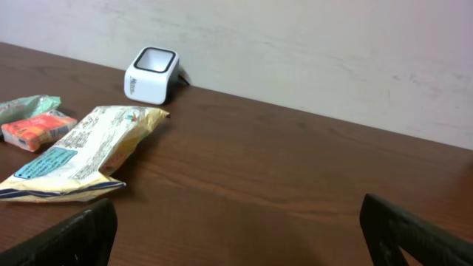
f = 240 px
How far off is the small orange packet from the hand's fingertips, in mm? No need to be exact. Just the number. 347
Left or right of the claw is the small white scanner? left
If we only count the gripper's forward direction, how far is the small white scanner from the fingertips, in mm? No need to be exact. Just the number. 413
